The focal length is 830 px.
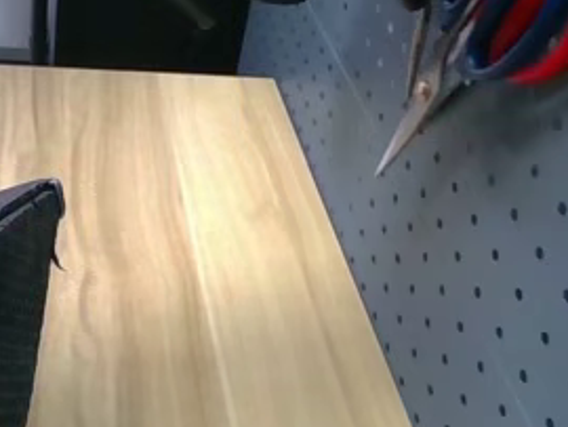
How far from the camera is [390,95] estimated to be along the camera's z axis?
0.47 meters

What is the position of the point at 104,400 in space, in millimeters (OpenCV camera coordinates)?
(-92, 95, 430)

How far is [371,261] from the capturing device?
1.656 ft

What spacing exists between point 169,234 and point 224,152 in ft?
0.34

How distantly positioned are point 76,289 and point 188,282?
0.07 m

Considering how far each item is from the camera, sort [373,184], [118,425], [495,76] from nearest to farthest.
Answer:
[495,76]
[118,425]
[373,184]

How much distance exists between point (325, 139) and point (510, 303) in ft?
0.82

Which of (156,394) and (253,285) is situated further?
(253,285)

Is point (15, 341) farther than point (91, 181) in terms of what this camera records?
No

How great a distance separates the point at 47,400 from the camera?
0.42 m

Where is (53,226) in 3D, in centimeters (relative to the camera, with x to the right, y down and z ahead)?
(-2.9, 0.2, 10.3)

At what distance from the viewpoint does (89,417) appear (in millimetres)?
421

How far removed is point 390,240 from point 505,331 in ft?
0.40

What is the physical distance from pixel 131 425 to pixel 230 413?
0.05 meters

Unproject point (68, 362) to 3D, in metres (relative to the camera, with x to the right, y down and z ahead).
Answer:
(-0.114, 0.079, 0.444)

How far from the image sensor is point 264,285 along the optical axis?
1.695ft

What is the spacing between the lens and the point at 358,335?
499mm

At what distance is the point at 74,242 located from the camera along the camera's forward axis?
512mm

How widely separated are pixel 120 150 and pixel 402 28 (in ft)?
0.79

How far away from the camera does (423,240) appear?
1.434 feet

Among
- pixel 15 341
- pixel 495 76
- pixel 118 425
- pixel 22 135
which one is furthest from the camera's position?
pixel 22 135

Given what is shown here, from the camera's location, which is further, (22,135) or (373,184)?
(22,135)

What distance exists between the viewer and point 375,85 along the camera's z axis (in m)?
0.49
